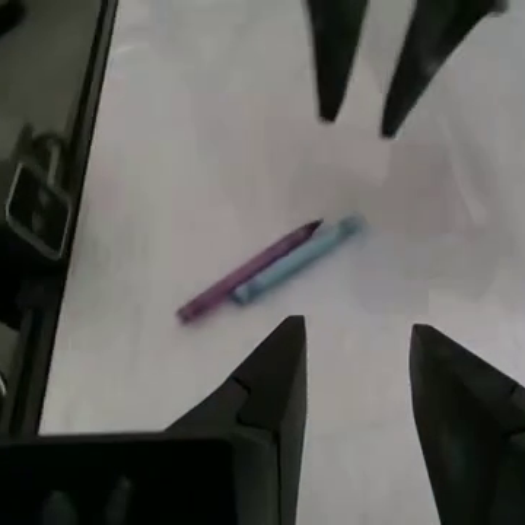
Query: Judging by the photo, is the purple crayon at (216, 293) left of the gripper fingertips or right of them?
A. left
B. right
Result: A
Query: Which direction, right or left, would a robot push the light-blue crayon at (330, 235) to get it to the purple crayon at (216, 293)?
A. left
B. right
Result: A
